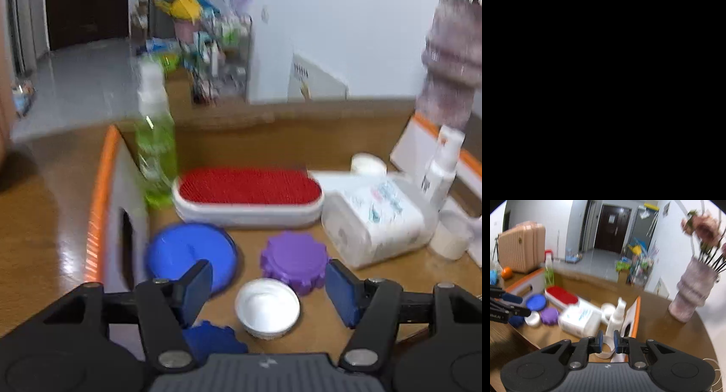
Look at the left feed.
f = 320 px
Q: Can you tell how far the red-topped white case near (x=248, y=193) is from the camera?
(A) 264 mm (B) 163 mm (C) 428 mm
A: A
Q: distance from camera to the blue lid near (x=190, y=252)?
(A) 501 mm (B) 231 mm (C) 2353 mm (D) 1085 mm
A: B
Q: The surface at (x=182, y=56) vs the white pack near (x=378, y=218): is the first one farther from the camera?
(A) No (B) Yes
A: B
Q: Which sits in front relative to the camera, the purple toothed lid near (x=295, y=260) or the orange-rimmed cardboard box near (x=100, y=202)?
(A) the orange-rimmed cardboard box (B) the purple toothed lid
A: A
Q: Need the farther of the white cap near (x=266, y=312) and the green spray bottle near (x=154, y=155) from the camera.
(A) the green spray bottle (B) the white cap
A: A
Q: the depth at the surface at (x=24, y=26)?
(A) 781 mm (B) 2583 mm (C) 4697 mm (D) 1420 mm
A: B
